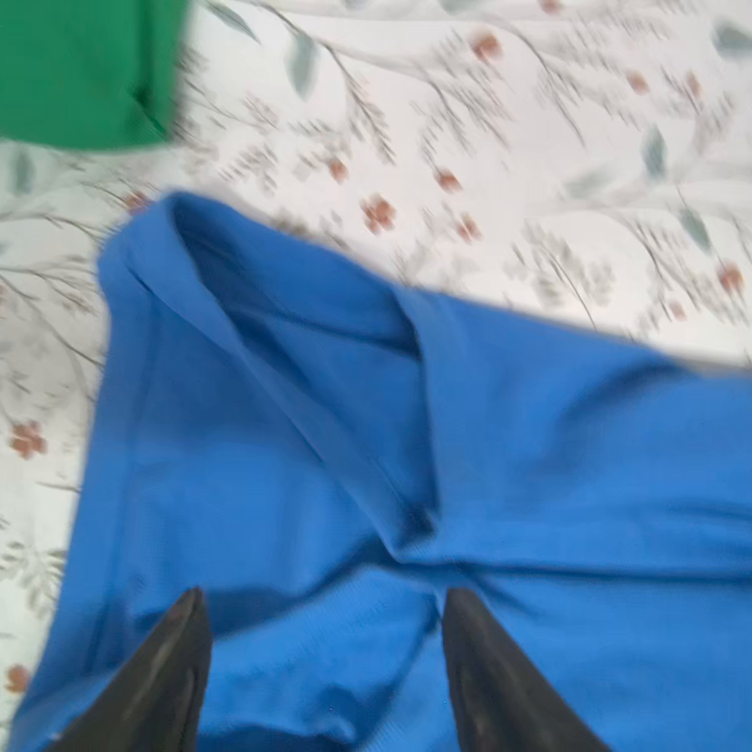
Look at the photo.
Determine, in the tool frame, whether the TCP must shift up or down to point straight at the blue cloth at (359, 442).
down
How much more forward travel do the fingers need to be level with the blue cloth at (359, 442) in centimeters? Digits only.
10.3
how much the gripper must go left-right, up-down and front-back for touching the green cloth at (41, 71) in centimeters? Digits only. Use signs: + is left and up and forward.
[12.6, 11.6, 16.6]
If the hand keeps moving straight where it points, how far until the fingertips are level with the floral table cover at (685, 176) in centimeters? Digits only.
16.8
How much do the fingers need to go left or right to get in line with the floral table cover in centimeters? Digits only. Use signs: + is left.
-18.3
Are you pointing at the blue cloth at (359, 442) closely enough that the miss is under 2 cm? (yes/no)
No
